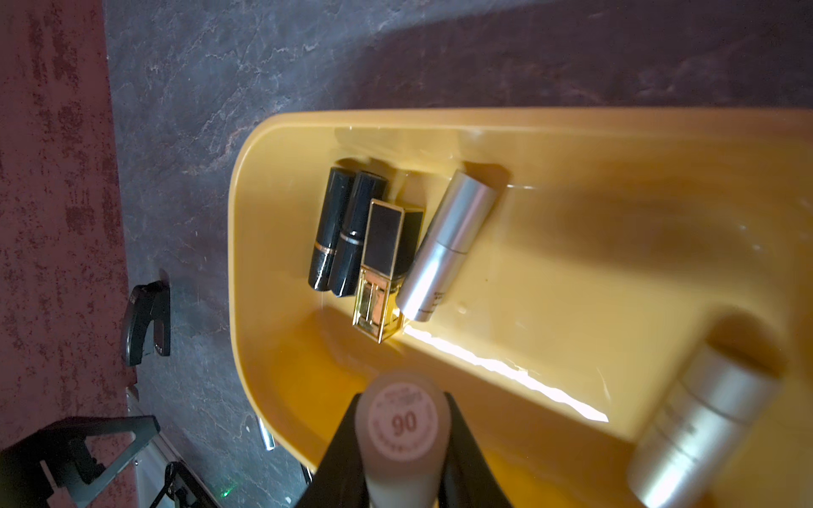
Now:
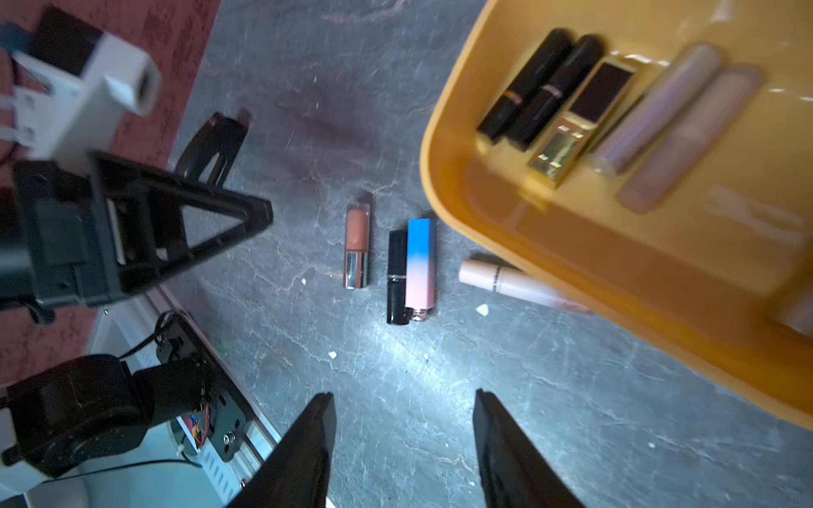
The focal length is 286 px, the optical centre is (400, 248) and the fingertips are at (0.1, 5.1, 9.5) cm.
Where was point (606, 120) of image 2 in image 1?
[401, 262]
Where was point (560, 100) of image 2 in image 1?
[359, 248]
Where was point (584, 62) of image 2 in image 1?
[365, 202]
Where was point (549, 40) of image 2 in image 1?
[331, 182]
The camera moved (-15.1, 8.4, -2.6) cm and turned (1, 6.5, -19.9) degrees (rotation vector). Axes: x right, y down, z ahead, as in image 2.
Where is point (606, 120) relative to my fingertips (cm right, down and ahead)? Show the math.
Match in image 1: (401, 262)
Lens distortion: small
Without the rotation = (401, 262) rotated by (-1, -6.5, 19.9) degrees = (363, 261)
Parallax in x = 363 − 606 = -243 px
Pixels from centre = 363 − 400 = -37 px
Depth = (focal length × move right − pixels from centre × move ahead) / parallax = (286 × (-15.1) − (-37) × (-2.6)) / (-243) = (-4318.6 − 96.2) / (-243) = -4414.8 / (-243) = 18.2 cm
Right of the camera ≈ 13.1 cm
Down from the camera ≈ -7.6 cm
Offset = (right, down, depth) − fingertips = (13.1, -7.6, 18.2) − (0.1, 5.1, 9.5) = (13.0, -12.7, 8.7) cm
If I closed now, would that point be between the fingertips? no
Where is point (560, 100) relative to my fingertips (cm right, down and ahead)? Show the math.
Match in image 1: (359, 248)
Lens distortion: small
Without the rotation = (359, 248) rotated by (-1, -6.5, 19.9) degrees = (328, 233)
Parallax in x = 328 − 560 = -232 px
Pixels from centre = 328 − 400 = -72 px
Depth = (focal length × move right − pixels from centre × move ahead) / parallax = (286 × (-15.1) − (-72) × (-2.6)) / (-232) = (-4318.6 − 187.2) / (-232) = -4505.8 / (-232) = 19.4 cm
Right of the camera ≈ 10.9 cm
Down from the camera ≈ -9.3 cm
Offset = (right, down, depth) − fingertips = (10.9, -9.3, 19.4) − (0.1, 5.1, 9.5) = (10.8, -14.4, 9.9) cm
If I closed now, would that point be between the fingertips? no
